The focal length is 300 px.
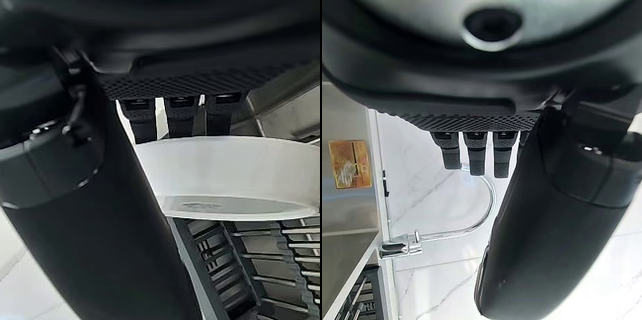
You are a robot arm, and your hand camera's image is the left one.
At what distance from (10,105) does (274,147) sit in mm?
138

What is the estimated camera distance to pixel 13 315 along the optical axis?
1.307 ft

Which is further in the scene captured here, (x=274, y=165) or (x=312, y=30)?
(x=274, y=165)

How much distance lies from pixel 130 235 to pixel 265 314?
36.1cm

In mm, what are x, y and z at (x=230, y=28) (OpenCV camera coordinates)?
(11, -21, 51)

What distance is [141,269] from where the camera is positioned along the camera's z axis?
0.068 meters

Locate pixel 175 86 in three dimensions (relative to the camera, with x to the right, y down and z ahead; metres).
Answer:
(0.004, -0.019, 0.077)

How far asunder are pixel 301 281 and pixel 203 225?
0.375 ft

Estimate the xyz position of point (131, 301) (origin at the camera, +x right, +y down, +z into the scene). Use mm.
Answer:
(-7, 34, 69)

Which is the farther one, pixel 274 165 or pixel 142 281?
pixel 274 165

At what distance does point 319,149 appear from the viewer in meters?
0.167

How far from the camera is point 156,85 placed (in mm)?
76

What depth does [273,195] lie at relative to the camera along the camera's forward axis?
0.168 m

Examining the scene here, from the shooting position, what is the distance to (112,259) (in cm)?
6.5

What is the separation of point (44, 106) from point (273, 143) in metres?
0.133

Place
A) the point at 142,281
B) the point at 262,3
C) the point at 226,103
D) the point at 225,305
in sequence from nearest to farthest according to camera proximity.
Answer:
the point at 262,3 < the point at 142,281 < the point at 226,103 < the point at 225,305

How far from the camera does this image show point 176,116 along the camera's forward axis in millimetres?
158

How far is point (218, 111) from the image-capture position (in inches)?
5.78

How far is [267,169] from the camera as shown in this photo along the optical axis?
0.164m

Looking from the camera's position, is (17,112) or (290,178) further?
(290,178)

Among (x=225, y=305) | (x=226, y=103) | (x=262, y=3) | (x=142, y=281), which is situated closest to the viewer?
(x=262, y=3)

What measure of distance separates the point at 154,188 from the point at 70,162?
12.9 centimetres

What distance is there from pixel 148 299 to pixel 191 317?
0.054 ft
